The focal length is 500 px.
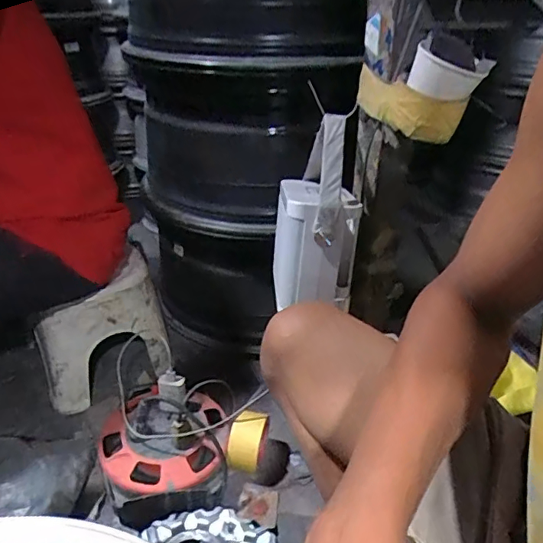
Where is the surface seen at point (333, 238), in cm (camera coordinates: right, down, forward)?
(7.9, -4.2, 63.3)

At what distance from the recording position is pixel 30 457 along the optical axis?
28.63 inches

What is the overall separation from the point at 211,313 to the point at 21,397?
0.40 meters

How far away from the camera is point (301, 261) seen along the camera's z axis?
0.65 m

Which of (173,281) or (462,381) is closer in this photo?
(462,381)

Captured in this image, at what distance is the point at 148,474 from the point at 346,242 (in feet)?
1.50

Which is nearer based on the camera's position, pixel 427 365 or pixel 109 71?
pixel 427 365

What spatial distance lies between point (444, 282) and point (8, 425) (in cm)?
84.5

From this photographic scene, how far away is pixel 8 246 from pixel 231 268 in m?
0.46

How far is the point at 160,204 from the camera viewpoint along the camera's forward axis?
3.366 feet

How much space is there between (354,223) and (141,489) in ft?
1.57

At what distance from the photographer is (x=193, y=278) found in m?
1.06

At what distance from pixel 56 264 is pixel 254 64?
0.41 metres

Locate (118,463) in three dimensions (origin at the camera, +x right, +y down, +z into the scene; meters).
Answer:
(-0.227, 0.284, 0.738)

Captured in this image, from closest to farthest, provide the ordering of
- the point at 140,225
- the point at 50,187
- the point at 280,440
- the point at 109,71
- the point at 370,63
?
the point at 370,63
the point at 50,187
the point at 280,440
the point at 109,71
the point at 140,225

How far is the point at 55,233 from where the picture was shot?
0.79 m

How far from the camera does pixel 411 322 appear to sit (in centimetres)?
40.1

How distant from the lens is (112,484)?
728 mm

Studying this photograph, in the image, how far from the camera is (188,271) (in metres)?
1.06

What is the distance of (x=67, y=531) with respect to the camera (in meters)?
0.41

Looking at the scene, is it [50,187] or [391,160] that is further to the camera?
[50,187]

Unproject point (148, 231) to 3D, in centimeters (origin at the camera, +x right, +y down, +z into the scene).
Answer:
(-36.1, -11.8, 146.8)

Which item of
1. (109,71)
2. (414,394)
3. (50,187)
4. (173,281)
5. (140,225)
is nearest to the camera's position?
(414,394)
